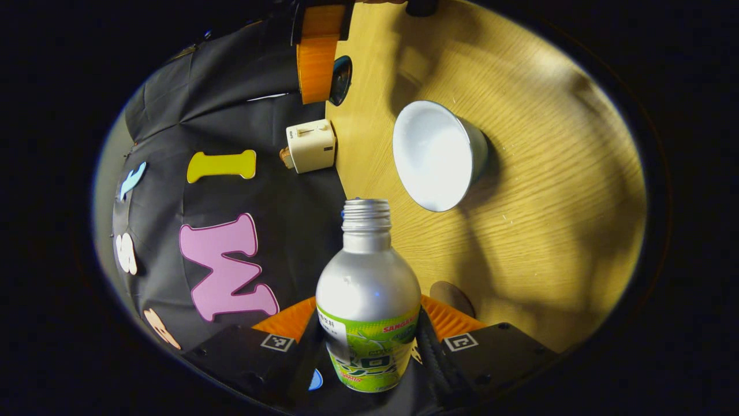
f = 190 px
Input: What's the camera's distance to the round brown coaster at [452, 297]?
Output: Around 213 millimetres
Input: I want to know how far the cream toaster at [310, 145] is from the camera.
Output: Around 543 millimetres
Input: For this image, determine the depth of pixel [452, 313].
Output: Around 94 millimetres
